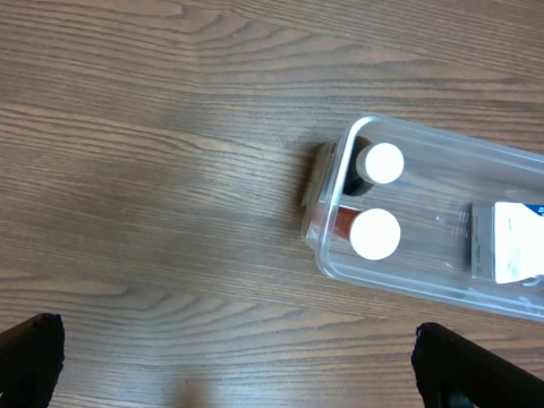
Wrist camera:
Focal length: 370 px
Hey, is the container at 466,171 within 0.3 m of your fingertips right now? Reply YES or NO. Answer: NO.
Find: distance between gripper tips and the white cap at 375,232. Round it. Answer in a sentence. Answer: Measured at the fingertips, my distance to the white cap at 375,232 is 0.18 m.
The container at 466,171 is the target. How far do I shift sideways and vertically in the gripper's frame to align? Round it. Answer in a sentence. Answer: Aligning the claw with the container at 466,171 in the gripper's frame takes 0.25 m to the right and 0.07 m down.
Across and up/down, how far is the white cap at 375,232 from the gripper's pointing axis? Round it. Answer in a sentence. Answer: Aligning the claw with the white cap at 375,232 in the gripper's frame takes 0.09 m to the right and 0.05 m down.
